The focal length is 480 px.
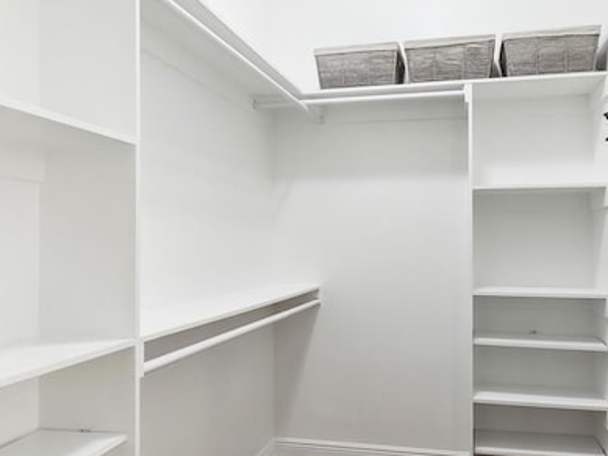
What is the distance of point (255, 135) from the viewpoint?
2.59m

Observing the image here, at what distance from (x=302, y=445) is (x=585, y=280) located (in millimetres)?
1748

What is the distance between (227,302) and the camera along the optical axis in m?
2.04

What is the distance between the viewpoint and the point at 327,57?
2431 mm

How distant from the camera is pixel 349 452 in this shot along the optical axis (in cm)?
254

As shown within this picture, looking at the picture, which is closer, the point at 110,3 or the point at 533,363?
the point at 110,3

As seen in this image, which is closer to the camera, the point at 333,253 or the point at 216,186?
the point at 216,186

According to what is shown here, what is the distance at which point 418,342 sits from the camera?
2.47 meters

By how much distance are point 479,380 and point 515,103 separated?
1.44m

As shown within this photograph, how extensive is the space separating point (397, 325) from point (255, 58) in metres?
1.46

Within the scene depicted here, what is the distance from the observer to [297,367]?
268 centimetres

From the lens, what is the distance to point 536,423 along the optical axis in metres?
2.26

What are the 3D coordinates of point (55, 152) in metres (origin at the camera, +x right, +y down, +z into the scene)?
(-0.61, -0.19, 1.35)

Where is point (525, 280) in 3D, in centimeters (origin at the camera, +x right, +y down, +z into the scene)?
(114, 27, 231)

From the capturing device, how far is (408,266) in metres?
2.50

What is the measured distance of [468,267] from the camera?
2352mm

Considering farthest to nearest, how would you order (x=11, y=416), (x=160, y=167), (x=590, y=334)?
(x=590, y=334) > (x=160, y=167) > (x=11, y=416)

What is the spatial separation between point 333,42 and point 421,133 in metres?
0.72

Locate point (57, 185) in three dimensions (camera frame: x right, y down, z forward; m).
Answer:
(-0.61, -0.10, 1.35)

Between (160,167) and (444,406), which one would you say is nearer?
(160,167)

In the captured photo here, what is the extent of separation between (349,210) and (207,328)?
99 centimetres

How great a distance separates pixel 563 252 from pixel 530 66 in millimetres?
914

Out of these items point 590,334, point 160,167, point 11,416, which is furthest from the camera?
point 590,334
